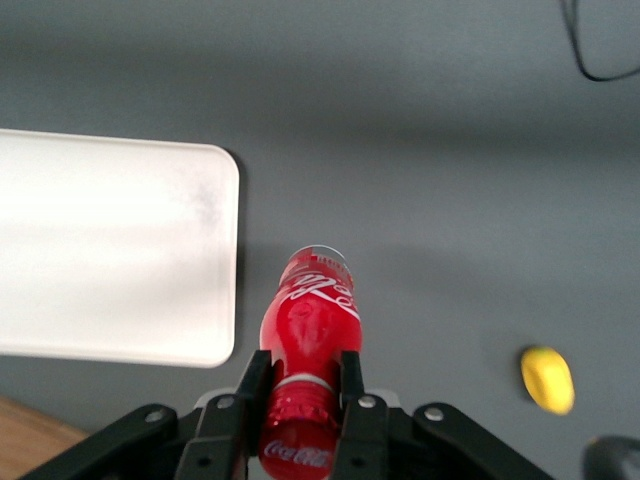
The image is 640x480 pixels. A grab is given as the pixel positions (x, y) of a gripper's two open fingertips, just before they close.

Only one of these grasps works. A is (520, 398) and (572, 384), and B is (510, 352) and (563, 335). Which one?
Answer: A

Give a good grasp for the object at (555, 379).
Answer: [[508, 383], [576, 360]]

